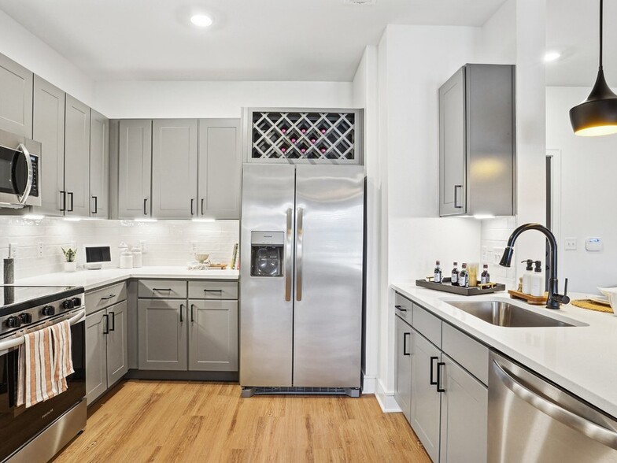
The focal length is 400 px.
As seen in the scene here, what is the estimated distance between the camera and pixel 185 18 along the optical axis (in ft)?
9.05

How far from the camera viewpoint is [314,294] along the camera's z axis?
3074 millimetres

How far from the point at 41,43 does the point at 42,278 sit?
1.78 metres

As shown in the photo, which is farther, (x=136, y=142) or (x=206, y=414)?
(x=136, y=142)

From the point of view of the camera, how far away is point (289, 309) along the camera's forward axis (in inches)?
121

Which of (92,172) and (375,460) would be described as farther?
(92,172)

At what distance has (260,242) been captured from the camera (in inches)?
120

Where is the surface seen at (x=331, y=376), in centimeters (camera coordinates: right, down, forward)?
(18, 111, 308)

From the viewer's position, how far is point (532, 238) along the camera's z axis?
2.35m

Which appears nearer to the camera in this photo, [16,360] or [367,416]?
[16,360]

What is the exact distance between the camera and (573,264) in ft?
7.83

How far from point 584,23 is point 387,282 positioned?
6.50ft

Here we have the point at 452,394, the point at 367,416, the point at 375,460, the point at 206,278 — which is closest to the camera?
the point at 452,394

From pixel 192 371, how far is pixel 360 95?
2717 millimetres

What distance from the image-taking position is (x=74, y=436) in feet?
8.07

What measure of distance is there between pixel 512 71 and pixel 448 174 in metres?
0.70

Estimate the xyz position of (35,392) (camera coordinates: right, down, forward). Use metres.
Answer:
(-1.36, 0.81, 2.06)

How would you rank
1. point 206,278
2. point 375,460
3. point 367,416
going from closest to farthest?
point 375,460 → point 367,416 → point 206,278

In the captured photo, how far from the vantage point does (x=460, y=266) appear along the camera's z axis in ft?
9.43

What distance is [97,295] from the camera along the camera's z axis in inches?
114

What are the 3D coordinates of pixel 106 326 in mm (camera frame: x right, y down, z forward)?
(-1484, 699, 3009)

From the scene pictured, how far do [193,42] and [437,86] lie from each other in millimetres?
1863

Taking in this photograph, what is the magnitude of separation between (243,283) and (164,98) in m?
2.09
